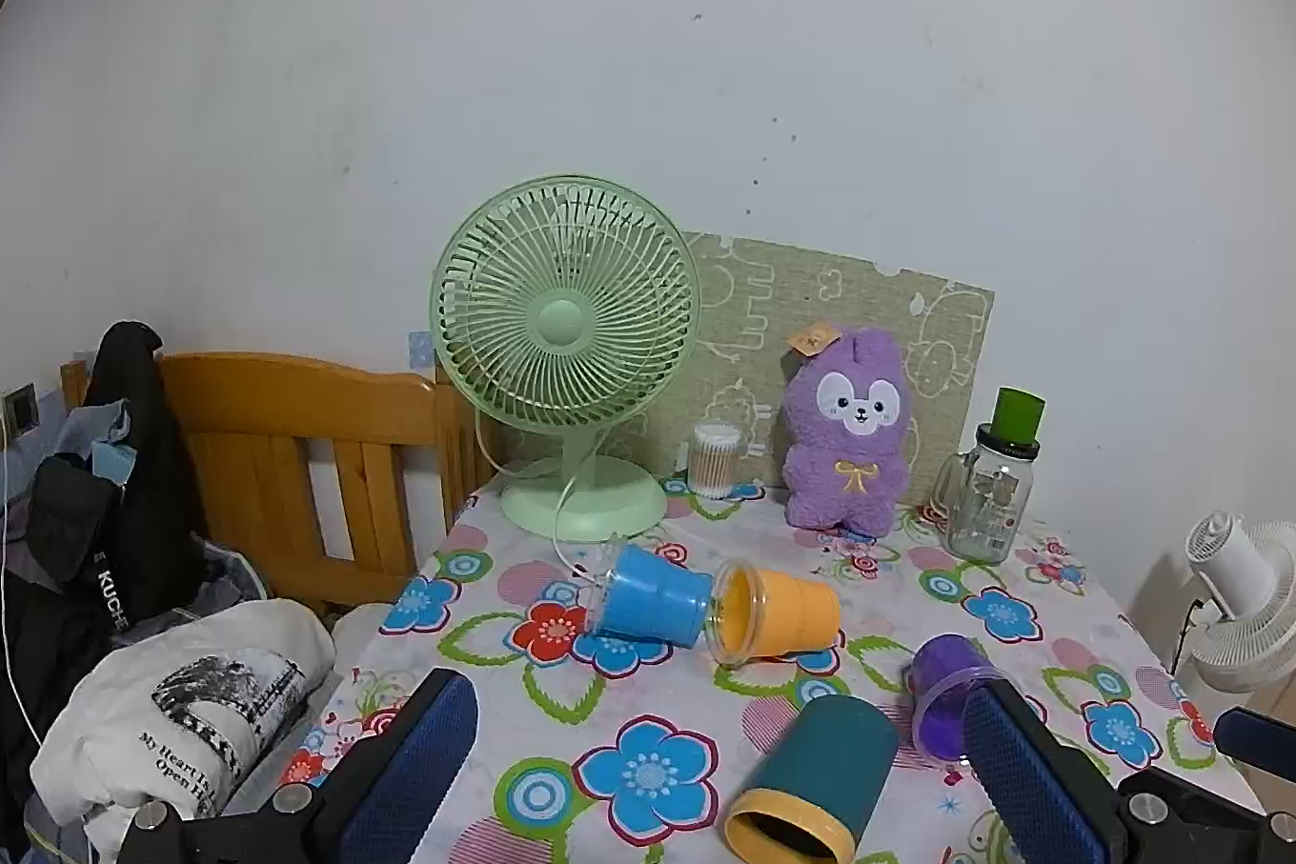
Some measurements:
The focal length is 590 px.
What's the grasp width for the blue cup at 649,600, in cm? 7.9 cm
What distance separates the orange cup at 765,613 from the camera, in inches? 15.4 in
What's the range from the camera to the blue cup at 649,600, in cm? 40.4 cm
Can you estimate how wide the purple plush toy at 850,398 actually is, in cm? 12.4 cm
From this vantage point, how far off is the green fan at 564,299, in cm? 40.8 cm
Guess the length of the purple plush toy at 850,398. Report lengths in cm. 20.7 cm
